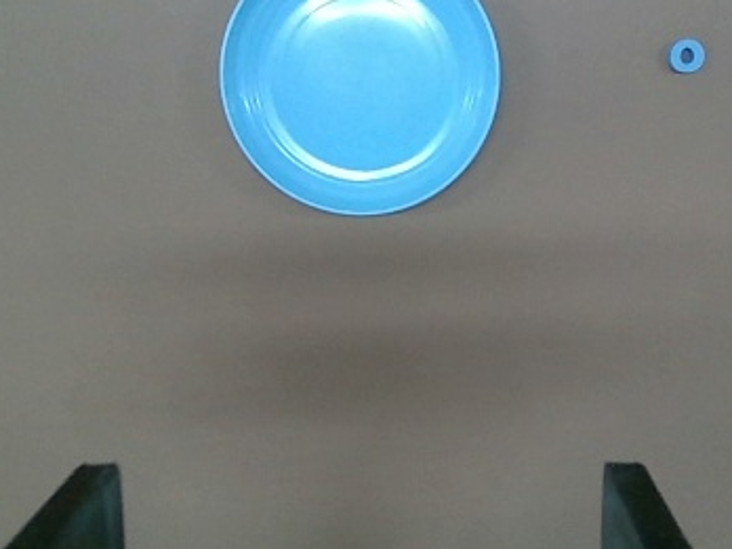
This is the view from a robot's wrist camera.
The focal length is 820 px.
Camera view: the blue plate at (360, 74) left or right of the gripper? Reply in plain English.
To bring the tool in line with the blue plate at (360, 74), nudge it left.
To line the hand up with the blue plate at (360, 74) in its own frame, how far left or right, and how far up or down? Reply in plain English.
Aligning the claw with the blue plate at (360, 74) in the gripper's own frame takes 3.1 cm to the left and 9.6 cm up.
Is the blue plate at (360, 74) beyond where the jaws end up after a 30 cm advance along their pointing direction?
Yes.
